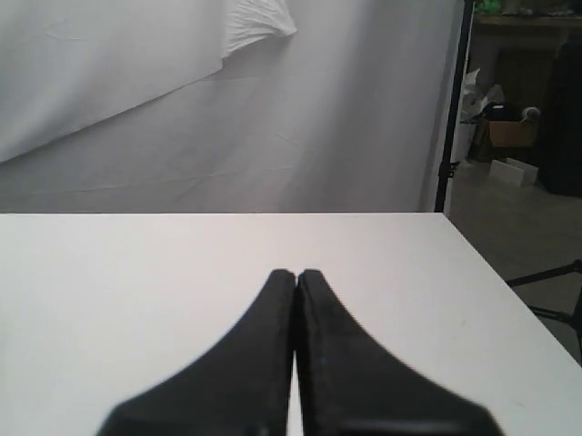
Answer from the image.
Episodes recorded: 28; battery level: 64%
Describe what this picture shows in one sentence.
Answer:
A dark gripper points over an empty white table, with a pale sheet hung behind it and a cluttered storage area visible at the right.
What distance separates the spot at pixel (24, 224) from the camera (cm)? Roughly is fine.
Answer:
~66 cm
is the spot at pixel (226, 127) nearer to camera compared to the spot at pixel (267, 250)
Answer:
Nope
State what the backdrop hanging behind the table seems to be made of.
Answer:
It seems to be made of a thin sheet of fabric.
Which is at a greater distance from the camera, the black pole at (452, 101) or the spot at pixel (337, 267)?
Answer:
The black pole at (452, 101)
I'm trying to figure out if the spot at pixel (495, 167) or the spot at pixel (281, 26) is closer to the camera. Which?
Answer:
The spot at pixel (281, 26)
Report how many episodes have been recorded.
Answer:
28 episodes have been recorded.
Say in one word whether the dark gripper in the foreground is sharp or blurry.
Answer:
Blurry
